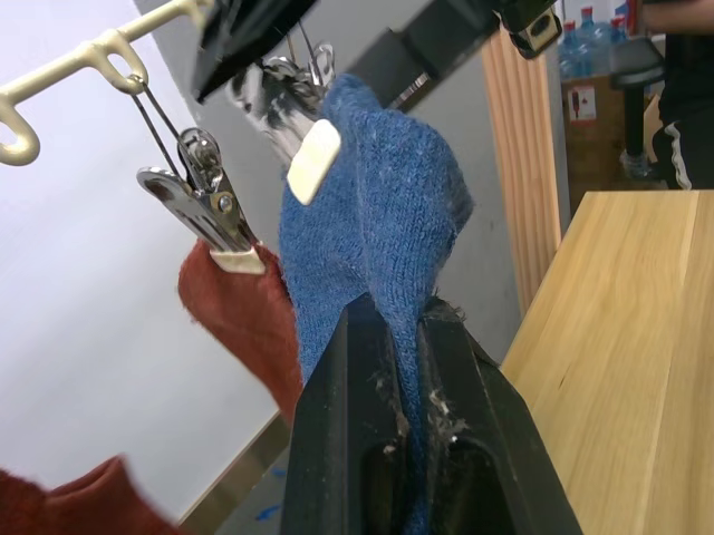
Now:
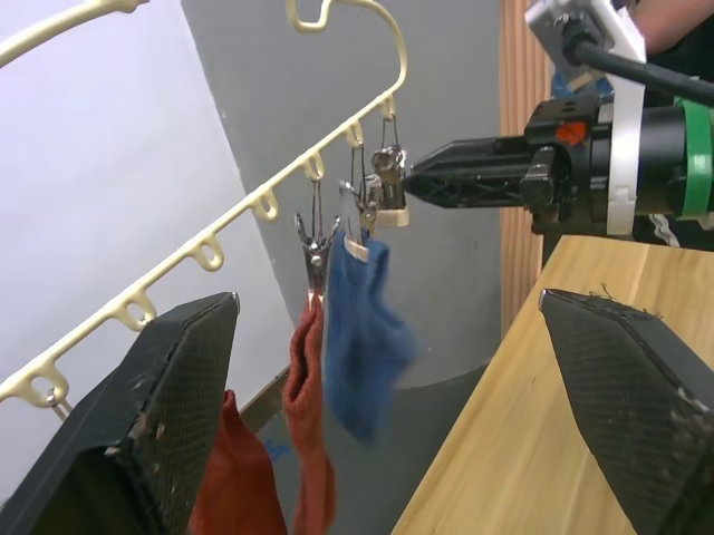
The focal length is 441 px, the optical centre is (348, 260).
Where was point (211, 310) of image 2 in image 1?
on the gripper
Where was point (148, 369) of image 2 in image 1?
on the gripper
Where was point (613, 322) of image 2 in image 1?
on the gripper
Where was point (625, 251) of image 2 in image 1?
[667, 206]
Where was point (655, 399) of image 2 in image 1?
on the gripper
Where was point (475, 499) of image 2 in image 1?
out of view
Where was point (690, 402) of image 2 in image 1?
on the gripper
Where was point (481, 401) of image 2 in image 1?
hidden
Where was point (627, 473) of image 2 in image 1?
on the gripper
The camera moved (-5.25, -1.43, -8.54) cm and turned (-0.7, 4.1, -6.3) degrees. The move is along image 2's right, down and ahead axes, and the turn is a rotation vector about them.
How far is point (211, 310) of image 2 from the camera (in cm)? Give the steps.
In image 1: it moves with the camera, so can't triangulate
Estimated depth ≈ 9.0 cm
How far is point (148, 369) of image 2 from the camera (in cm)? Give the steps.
In image 1: it moves with the camera, so can't triangulate
Estimated depth ≈ 6.8 cm
